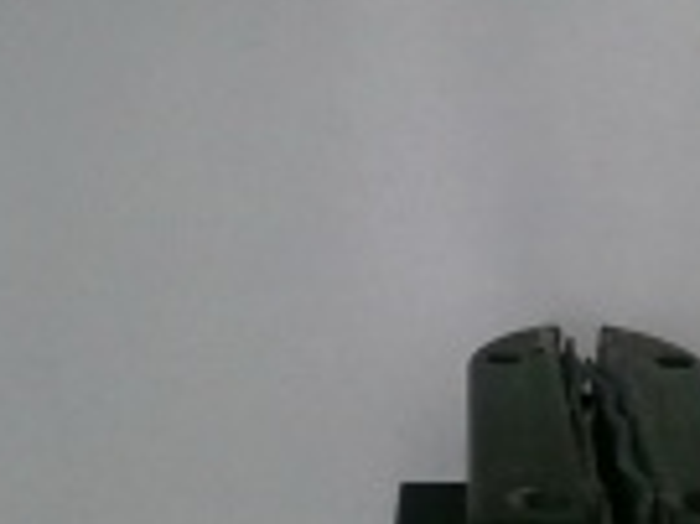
**depth from camera for the spot at <692, 38>
In metres, please.**
0.125 m

**The spot at <676, 2> — depth? In metres, please.**
0.127 m

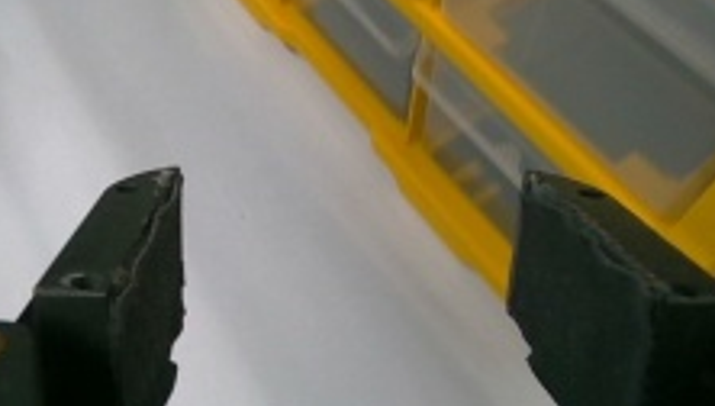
**depth from camera for the spot at <455, 69>
In metres, please.**
0.284 m

**The spot at <239, 404> — depth? In metres, please.**
0.321 m

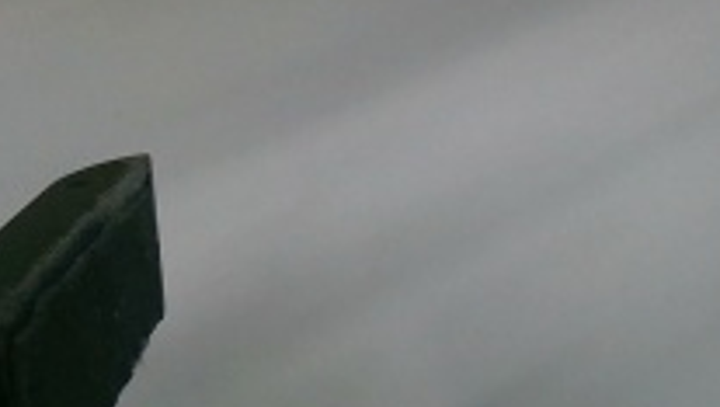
**depth from camera for the spot at <669, 286>
In metres, please.**
0.204 m

**The spot at <280, 5> — depth? In metres, please.**
0.257 m

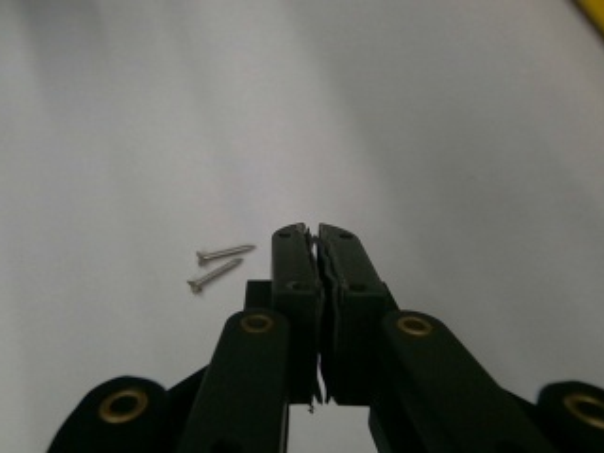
**depth from camera for the spot at <435, 191>
In metres, please.**
0.186 m

**The spot at <491, 395> — depth? In metres, please.**
0.054 m

